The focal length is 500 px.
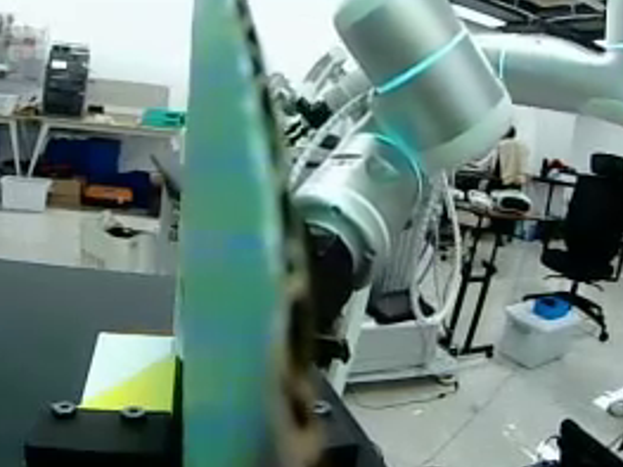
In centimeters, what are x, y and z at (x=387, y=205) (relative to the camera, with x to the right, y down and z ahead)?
(6.4, -2.3, 41.4)

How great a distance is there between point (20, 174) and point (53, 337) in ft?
13.036

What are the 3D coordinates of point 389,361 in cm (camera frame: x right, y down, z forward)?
(32.0, 50.0, 191.5)

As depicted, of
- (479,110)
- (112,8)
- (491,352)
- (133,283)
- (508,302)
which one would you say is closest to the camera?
(479,110)

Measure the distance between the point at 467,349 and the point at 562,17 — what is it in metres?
4.635

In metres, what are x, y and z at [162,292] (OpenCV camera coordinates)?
(-0.196, 0.081, 0.642)

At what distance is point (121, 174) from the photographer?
4.107m

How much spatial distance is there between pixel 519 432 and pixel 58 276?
182.9 cm

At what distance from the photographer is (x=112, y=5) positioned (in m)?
4.052

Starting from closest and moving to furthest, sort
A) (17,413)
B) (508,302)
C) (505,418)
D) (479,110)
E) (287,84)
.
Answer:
(17,413) < (479,110) < (505,418) < (287,84) < (508,302)

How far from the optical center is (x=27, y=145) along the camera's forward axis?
377.4 cm

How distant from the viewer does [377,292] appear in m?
2.073

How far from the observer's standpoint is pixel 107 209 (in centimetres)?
396.1

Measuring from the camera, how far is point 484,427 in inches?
70.72

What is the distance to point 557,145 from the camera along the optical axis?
218.94 inches

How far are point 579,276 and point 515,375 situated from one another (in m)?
1.044

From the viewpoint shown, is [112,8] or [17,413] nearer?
[17,413]

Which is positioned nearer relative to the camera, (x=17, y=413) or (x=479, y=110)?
(x=17, y=413)

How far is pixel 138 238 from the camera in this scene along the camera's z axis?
2221mm

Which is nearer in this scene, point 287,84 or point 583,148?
point 287,84

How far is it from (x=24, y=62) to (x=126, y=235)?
9.486 ft

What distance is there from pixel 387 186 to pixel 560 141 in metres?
6.055

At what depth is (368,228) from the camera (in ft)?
1.279
